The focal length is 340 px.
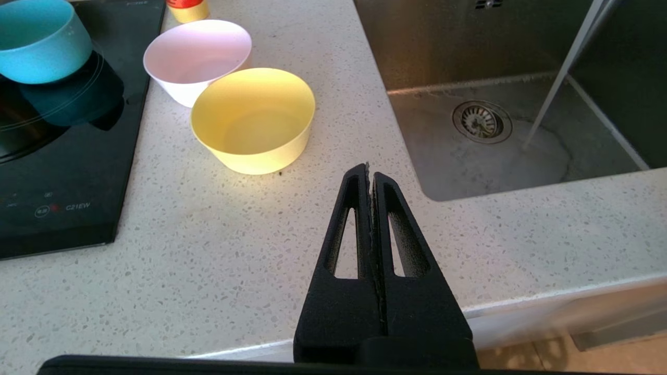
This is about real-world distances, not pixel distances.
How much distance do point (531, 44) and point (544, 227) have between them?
53.8 centimetres

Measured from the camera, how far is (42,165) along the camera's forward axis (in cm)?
36.0

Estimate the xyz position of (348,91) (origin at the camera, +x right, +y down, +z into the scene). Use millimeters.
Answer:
(15, -121, 407)

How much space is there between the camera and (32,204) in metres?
0.34

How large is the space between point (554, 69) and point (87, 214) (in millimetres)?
874

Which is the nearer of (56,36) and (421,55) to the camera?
(56,36)

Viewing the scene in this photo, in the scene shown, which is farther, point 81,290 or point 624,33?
point 624,33

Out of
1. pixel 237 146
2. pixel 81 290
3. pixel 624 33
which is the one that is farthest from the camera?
pixel 624 33

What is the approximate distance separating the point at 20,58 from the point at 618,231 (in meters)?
0.64

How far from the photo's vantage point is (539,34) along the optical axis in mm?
663

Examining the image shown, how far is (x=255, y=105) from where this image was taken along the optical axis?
38.3 cm

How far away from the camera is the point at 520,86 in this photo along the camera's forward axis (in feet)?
2.31

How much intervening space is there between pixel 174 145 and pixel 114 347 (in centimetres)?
20.5

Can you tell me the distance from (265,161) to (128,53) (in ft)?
0.97

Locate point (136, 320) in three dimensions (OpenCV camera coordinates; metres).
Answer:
(-0.163, 0.105, 0.275)

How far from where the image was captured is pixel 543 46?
688mm

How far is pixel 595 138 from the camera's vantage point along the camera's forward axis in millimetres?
626

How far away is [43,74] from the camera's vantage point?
1.317 feet

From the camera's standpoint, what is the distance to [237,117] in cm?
38.0

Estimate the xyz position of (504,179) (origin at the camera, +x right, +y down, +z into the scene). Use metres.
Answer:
(0.287, -0.021, 0.577)

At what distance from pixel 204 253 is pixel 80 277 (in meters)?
0.11

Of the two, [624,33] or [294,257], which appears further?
[624,33]

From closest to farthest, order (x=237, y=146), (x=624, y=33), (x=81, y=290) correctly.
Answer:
1. (x=81, y=290)
2. (x=237, y=146)
3. (x=624, y=33)
